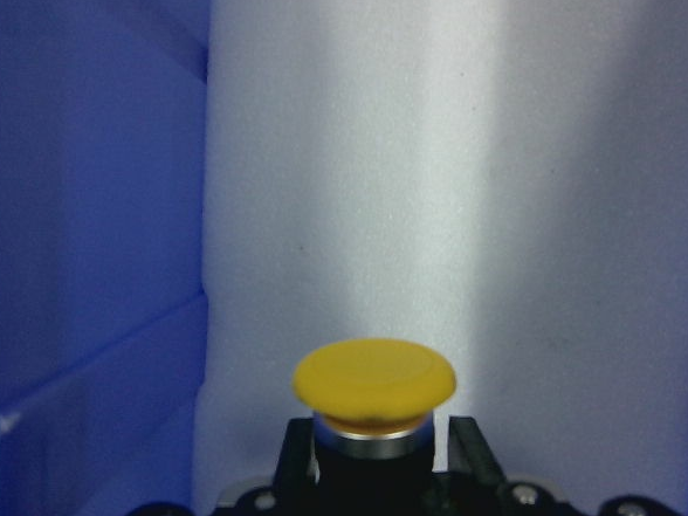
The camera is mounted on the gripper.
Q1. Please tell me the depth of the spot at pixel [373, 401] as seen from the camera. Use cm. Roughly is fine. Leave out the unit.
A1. 13

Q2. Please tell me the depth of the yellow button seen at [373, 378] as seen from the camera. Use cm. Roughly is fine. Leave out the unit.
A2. 14

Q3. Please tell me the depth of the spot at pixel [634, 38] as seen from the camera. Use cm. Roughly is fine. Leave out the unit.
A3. 18

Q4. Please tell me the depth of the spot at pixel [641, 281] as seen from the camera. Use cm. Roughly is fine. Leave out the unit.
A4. 19

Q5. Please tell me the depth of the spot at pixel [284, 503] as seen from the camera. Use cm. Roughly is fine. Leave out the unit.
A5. 11

